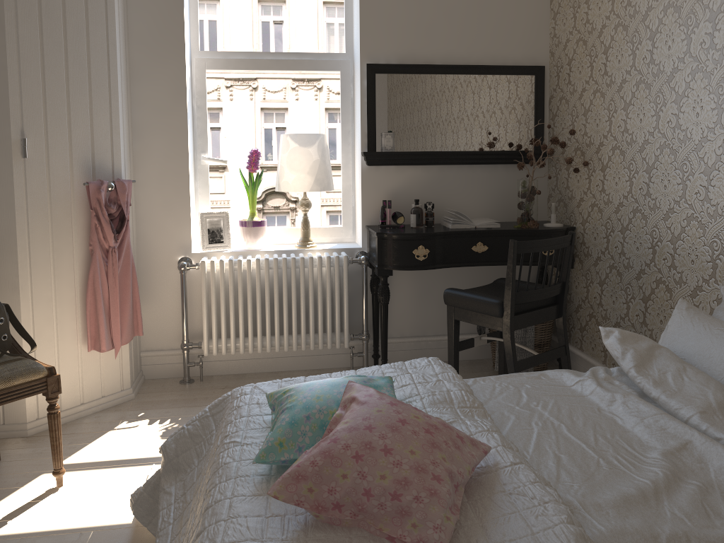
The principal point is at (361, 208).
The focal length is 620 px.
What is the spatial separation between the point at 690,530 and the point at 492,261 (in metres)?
2.16

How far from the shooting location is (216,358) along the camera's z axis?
11.5 feet

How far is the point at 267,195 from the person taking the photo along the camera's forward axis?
3732 millimetres

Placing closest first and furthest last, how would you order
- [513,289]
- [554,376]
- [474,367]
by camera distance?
[554,376]
[513,289]
[474,367]

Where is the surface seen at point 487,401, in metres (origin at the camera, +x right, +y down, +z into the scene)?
(0.37, 0.57, 1.85)

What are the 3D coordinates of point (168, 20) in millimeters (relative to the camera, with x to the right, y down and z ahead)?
(-1033, -1003, 3331)

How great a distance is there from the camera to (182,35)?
335 centimetres

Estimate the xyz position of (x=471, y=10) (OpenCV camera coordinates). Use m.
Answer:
(0.63, -1.13, 3.58)

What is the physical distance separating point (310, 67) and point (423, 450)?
2.83 metres

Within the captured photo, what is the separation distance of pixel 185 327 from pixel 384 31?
1.97 metres

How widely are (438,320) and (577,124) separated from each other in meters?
1.36

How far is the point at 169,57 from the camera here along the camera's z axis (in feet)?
11.0

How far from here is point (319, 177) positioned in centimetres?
346

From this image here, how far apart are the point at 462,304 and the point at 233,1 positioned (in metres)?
2.20

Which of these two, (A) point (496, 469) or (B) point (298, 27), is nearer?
(A) point (496, 469)

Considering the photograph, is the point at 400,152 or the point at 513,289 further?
the point at 400,152

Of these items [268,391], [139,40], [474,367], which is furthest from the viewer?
[474,367]

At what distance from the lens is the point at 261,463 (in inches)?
54.1

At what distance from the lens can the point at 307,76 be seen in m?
3.71

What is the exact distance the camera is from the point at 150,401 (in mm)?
3127

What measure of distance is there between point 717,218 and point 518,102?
1.54m

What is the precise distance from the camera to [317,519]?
1.21 meters
